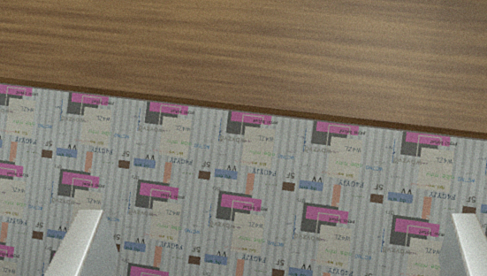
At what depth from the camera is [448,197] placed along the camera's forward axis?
85.9 cm

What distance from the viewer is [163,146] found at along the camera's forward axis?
3.189ft

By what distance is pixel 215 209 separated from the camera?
95.0 cm

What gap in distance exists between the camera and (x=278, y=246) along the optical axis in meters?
0.924

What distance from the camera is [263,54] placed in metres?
0.175

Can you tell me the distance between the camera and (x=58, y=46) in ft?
0.627

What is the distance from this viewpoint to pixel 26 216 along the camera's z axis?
1.033m

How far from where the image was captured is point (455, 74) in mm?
161
